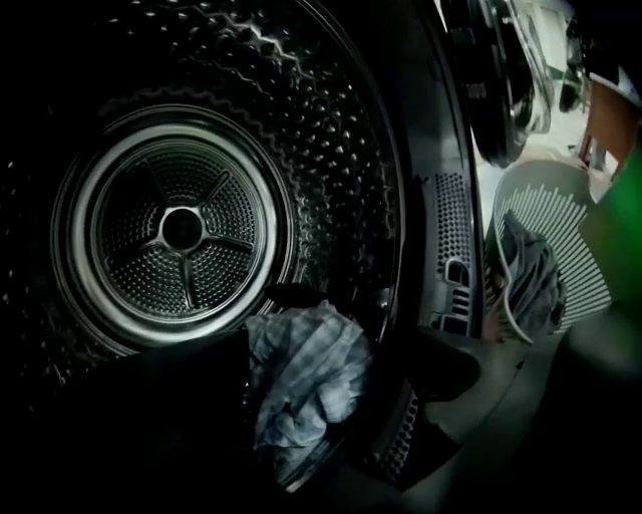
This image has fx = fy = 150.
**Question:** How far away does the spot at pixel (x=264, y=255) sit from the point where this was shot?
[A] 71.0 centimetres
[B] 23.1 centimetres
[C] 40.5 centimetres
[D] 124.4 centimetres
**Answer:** [C]

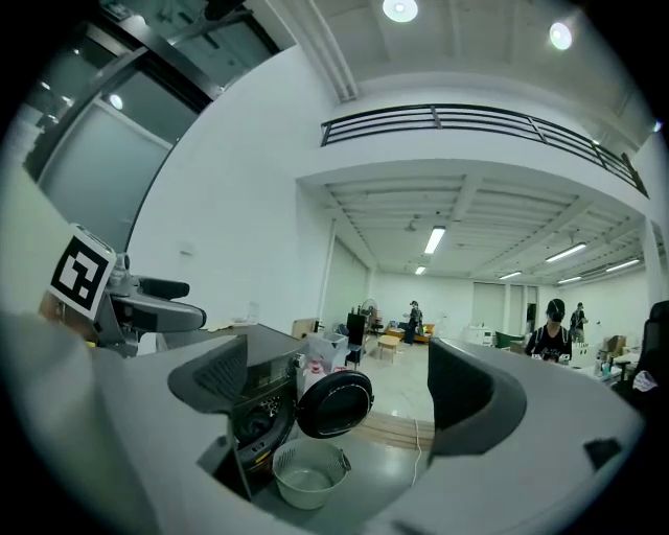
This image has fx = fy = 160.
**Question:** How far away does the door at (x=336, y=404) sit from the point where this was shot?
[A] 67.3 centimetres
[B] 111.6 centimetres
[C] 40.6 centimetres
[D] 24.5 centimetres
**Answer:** [A]

